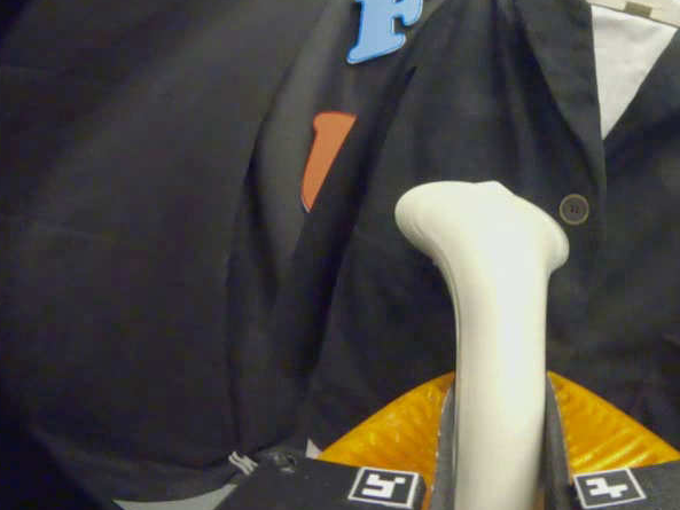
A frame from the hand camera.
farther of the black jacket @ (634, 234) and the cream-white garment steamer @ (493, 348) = The black jacket
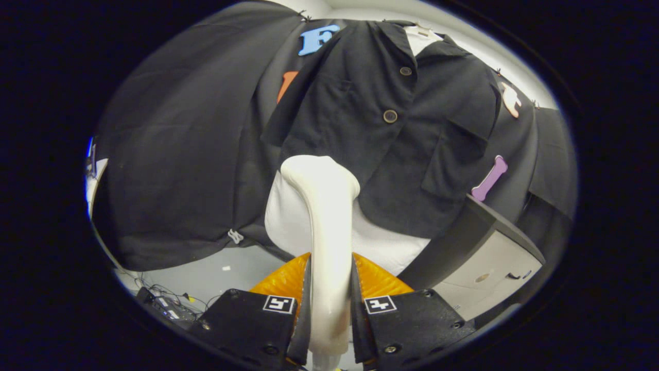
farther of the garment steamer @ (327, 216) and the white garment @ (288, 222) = The white garment
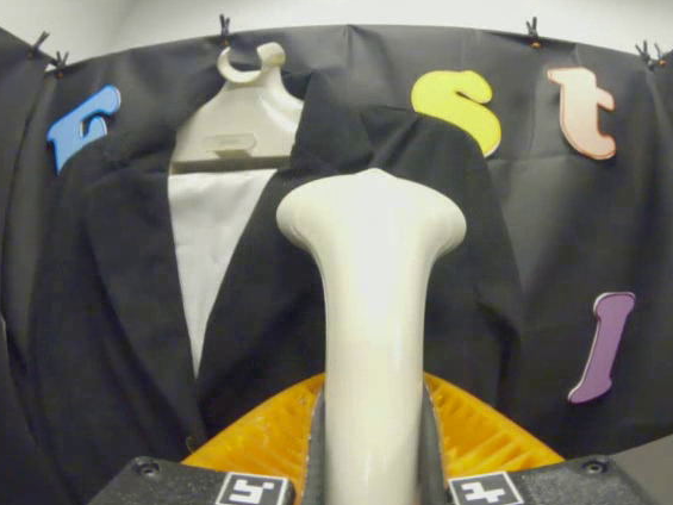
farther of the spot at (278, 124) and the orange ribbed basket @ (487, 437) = The spot at (278, 124)
